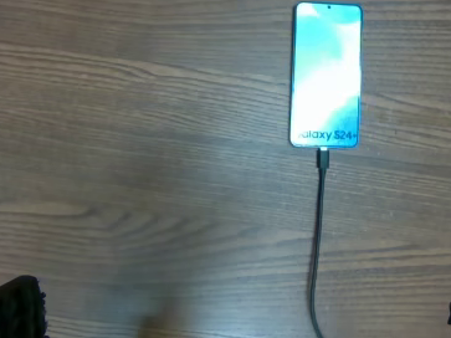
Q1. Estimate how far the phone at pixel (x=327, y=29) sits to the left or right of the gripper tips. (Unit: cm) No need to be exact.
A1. 10 cm right

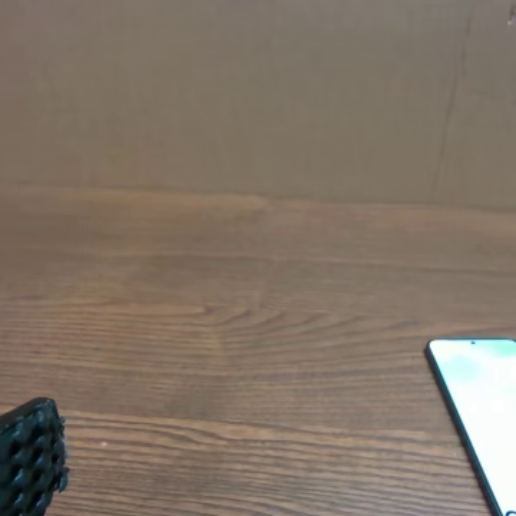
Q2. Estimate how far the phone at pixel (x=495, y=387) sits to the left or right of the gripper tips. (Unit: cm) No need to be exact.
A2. 15 cm right

